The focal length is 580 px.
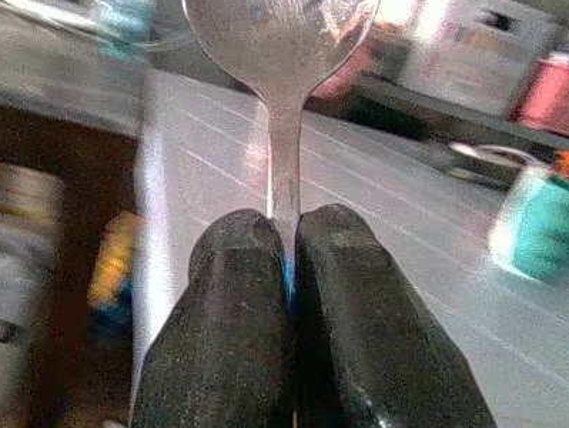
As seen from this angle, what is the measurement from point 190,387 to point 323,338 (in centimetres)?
1.8

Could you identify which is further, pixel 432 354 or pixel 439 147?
pixel 439 147

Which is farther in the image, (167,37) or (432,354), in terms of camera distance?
(167,37)

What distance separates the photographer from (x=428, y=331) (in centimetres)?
6.9

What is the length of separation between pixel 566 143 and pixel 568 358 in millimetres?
817

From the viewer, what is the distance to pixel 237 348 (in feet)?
0.207

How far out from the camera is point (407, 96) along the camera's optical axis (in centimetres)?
102.9

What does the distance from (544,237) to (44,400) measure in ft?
2.214

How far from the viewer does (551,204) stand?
1.817 feet

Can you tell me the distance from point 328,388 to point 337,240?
2.3 cm

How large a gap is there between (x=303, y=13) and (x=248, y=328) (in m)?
0.071

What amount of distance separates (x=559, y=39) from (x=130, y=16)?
75.3 cm

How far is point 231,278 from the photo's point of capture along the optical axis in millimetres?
73

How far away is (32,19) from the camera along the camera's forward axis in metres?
0.900

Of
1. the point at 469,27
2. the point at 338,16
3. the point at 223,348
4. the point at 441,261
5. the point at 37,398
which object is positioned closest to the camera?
the point at 223,348

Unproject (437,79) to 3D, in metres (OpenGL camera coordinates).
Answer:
(0.264, 0.237, -1.029)

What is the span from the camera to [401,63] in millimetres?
1029

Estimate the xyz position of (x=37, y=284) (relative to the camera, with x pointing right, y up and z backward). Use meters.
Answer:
(-0.456, -0.130, -1.033)

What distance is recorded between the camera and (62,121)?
1.950 feet

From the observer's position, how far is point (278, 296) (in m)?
0.072

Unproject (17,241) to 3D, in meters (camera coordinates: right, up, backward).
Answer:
(-0.522, -0.054, -1.086)

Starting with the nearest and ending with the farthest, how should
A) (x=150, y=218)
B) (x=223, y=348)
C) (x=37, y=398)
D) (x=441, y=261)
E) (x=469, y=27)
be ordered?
(x=223, y=348) → (x=150, y=218) → (x=441, y=261) → (x=37, y=398) → (x=469, y=27)

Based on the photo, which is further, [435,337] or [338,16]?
[338,16]
